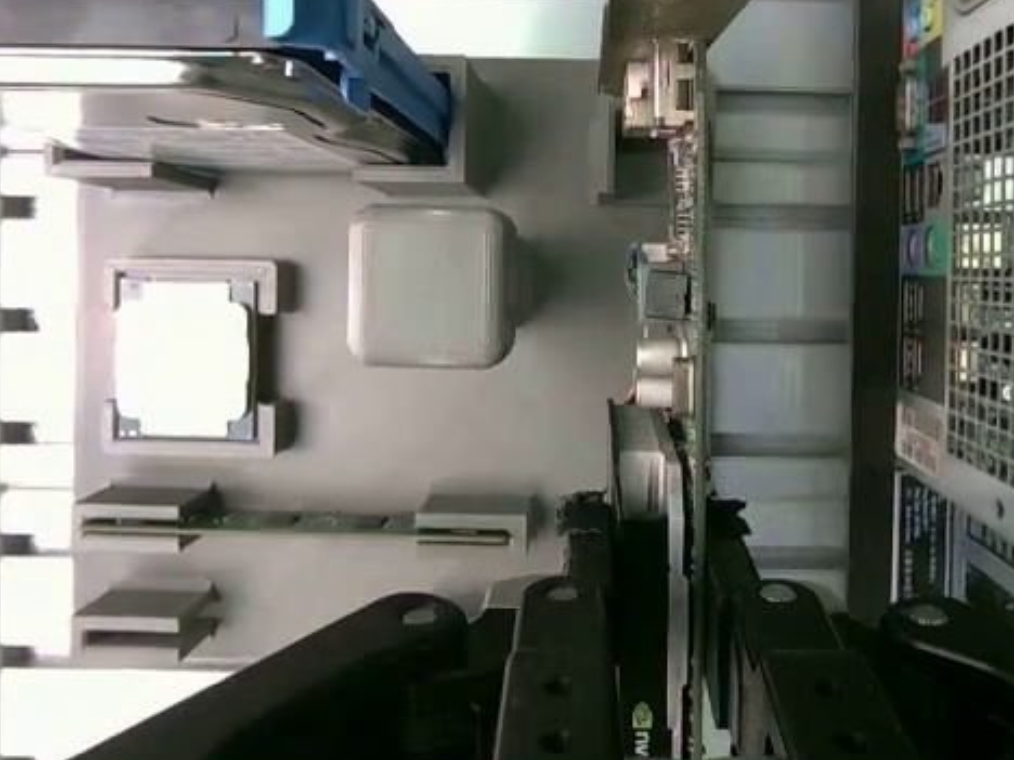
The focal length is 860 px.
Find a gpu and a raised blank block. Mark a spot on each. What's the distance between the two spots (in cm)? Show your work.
Gpu: at (674, 291), depth ≈ 14.8 cm
Raised blank block: at (434, 286), depth ≈ 15.0 cm
Offset across the image ≈ 4.2 cm
Depth offset = 15.0 - 14.8 = 0.2 cm
Distance = √(offset across the image² + depth offset²) = √(4.2² + 0.2²) = 4.2 cm
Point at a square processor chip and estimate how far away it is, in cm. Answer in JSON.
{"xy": [185, 356], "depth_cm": 27.8}
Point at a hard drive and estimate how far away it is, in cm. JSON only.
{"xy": [239, 63], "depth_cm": 14.4}
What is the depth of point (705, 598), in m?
0.128
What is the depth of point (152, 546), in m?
0.269
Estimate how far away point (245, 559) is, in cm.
29.1
